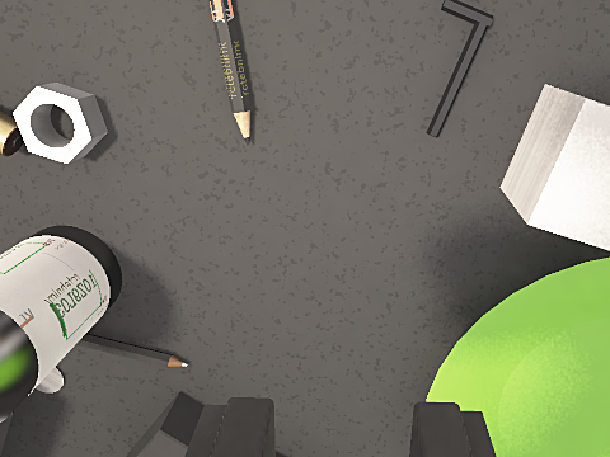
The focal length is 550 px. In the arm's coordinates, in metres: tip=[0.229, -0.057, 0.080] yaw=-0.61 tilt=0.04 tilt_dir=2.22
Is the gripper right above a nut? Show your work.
Nut: pixel (42, 126)
Going straight down, the gripper lands at: (363, 185)
Error right in the image ~ -0.156 m
Error up in the image ~ 0.026 m
Image right, in the arm's axes = (cos(yaw), sin(yaw)) = (cos(-0.61), sin(-0.61)) = (0.820, -0.573)
Image up, in the arm's axes = (-sin(yaw), cos(yaw)) = (0.573, 0.820)
Move = error right * image right + error up * image up = -0.156 * (0.820, -0.573) + 0.026 * (0.573, 0.820) = (-0.113, 0.111) m
New position = tip + move = (0.229, -0.057) + (-0.113, 0.111) = (0.116, 0.054) m
Length of the move = sqrt((-0.113)**2 + 0.111**2) = 0.158 m
Lined up (within 0.02 m)? 0.158 >= 0.02, so no
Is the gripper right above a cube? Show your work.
Cube: pixel (600, 173)
Going straight down, the gripper lands at: (363, 185)
Error right in the image ~ 0.094 m
Error up in the image ~ 0.024 m
Image right, in the arm's axes = (cos(yaw), sin(yaw)) = (cos(-0.61), sin(-0.61)) = (0.820, -0.573)
Image up, in the arm's axes = (-sin(yaw), cos(yaw)) = (0.573, 0.820)
Move = error right * image right + error up * image up = 0.094 * (0.820, -0.573) + 0.024 * (0.573, 0.820) = (0.091, -0.034) m
New position = tip + move = (0.229, -0.057) + (0.091, -0.034) = (0.320, -0.091) m
Length of the move = sqrt(0.091**2 + (-0.034)**2) = 0.097 m
Lined up (within 0.02 m)? 0.097 >= 0.02, so no
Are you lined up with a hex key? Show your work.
Hex key: pixel (464, 60)
Going straight down, the gripper lands at: (363, 185)
Error right in the image ~ 0.044 m
Error up in the image ~ 0.063 m
Image right, in the arm's axes = (cos(yaw), sin(yaw)) = (cos(-0.61), sin(-0.61)) = (0.820, -0.573)
Image up, in the arm's axes = (-sin(yaw), cos(yaw)) = (0.573, 0.820)
Move = error right * image right + error up * image up = 0.044 * (0.820, -0.573) + 0.063 * (0.573, 0.820) = (0.072, 0.026) m
New position = tip + move = (0.229, -0.057) + (0.072, 0.026) = (0.301, -0.031) m
Length of the move = sqrt(0.072**2 + 0.026**2) = 0.077 m
Lined up (within 0.02 m)? 0.077 >= 0.02, so no
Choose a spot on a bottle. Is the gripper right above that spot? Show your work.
Bottle: pixel (24, 320)
Going straight down, the gripper lands at: (363, 185)
Error right in the image ~ -0.136 m
Error up in the image ~ -0.040 m
Image right, in the arm's axes = (cos(yaw), sin(yaw)) = (cos(-0.61), sin(-0.61)) = (0.820, -0.573)
Image up, in the arm's axes = (-sin(yaw), cos(yaw)) = (0.573, 0.820)
Move = error right * image right + error up * image up = -0.136 * (0.820, -0.573) + (-0.040) * (0.573, 0.820) = (-0.134, 0.045) m
New position = tip + move = (0.229, -0.057) + (-0.134, 0.045) = (0.095, -0.012) m
Length of the move = sqrt((-0.134)**2 + 0.045**2) = 0.141 m
Lined up (within 0.02 m)? 0.141 >= 0.02, so no
